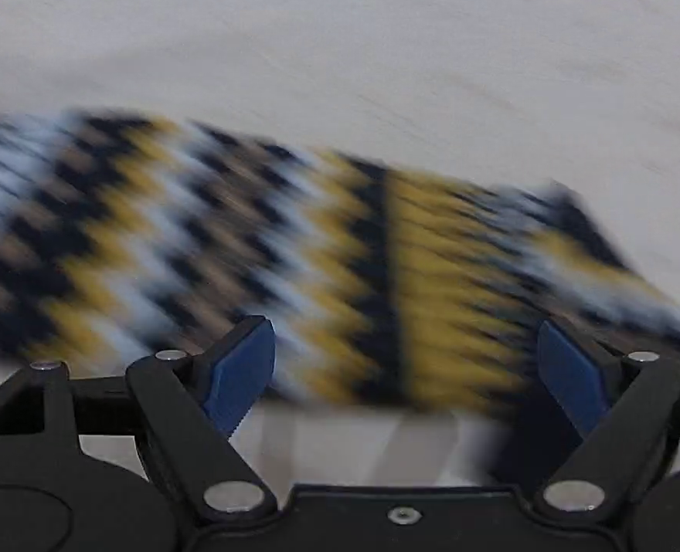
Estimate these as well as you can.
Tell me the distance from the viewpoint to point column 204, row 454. ~7.1 cm.
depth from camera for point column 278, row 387 ~15.9 cm.
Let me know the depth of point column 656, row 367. ~8.7 cm.
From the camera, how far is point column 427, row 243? ~20.6 cm.
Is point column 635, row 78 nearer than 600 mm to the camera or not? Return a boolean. True
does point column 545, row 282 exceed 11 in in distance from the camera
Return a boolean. False
